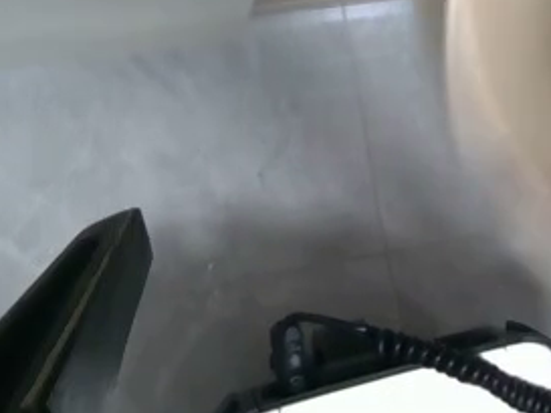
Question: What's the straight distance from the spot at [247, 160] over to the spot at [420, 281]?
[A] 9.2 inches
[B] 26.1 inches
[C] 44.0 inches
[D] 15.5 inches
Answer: A

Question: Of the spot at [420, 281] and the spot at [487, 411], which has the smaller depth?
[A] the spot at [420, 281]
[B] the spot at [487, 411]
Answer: B

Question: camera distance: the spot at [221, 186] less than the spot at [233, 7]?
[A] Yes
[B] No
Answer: B

